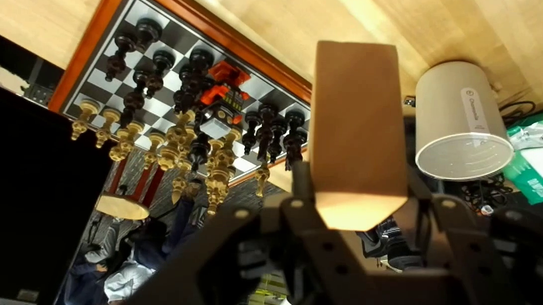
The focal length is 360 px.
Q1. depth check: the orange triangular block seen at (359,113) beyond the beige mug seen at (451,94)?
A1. No

